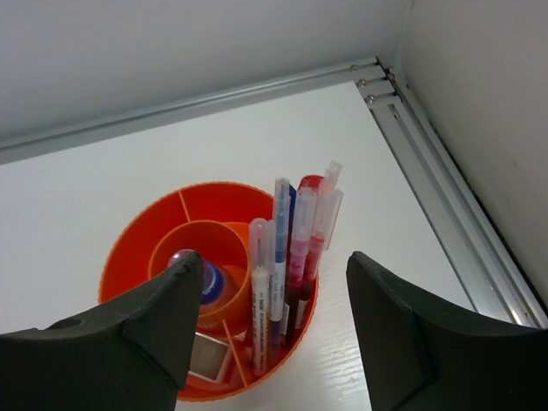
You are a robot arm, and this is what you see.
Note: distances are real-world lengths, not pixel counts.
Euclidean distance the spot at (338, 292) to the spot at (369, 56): 14 inches.
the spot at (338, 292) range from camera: 12 inches.
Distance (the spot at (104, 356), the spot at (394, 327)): 3 inches.
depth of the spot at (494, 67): 13 inches.
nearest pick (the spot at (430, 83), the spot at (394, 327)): The spot at (394, 327).
